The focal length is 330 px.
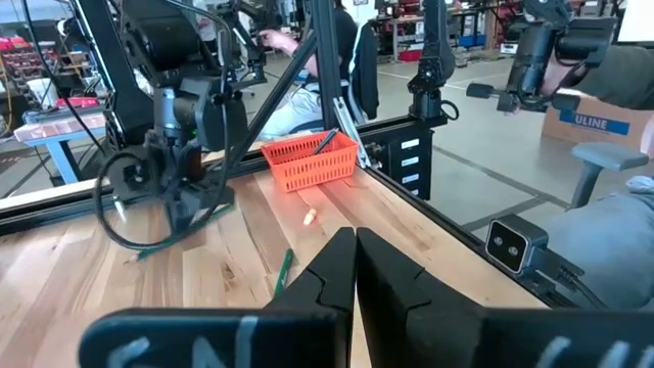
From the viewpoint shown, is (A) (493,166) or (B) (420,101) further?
(A) (493,166)

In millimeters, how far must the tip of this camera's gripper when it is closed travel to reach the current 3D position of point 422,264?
277

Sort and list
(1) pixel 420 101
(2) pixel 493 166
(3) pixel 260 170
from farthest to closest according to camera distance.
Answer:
(2) pixel 493 166 > (1) pixel 420 101 > (3) pixel 260 170

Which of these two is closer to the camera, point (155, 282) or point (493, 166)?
point (155, 282)

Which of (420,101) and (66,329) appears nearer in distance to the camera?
(66,329)

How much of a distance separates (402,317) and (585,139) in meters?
2.929

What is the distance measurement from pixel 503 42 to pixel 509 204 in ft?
14.538

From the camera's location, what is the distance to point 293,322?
3.4 centimetres

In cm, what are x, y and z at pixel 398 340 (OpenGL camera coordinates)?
(1.3, -3.0, -6.4)

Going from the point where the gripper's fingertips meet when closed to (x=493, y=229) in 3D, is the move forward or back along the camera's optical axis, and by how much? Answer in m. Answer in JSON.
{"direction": "forward", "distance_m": 0.226}

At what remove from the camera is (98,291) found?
378 millimetres

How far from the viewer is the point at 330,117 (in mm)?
654

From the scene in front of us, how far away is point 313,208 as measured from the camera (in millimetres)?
497

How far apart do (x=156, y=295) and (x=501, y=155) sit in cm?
252.6

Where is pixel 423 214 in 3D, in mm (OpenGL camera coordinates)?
(129, -37, -453)

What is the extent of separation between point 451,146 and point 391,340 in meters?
2.769

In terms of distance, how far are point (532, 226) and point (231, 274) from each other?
0.321 meters

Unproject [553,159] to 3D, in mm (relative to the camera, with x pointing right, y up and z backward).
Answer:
(1535, 185, -2248)

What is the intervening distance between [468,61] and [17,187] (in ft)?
18.531

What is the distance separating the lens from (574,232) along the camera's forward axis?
1.747ft

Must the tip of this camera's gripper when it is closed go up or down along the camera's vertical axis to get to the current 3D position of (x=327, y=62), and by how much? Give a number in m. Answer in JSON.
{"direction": "up", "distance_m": 0.249}

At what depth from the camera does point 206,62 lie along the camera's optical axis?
1.205 feet

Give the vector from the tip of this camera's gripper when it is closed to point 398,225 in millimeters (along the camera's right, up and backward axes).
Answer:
(80, -31, -323)

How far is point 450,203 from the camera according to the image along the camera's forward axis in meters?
1.909

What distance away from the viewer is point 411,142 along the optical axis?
0.737m

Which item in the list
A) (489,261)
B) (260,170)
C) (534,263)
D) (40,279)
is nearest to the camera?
(534,263)

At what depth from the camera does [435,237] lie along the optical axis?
402 millimetres
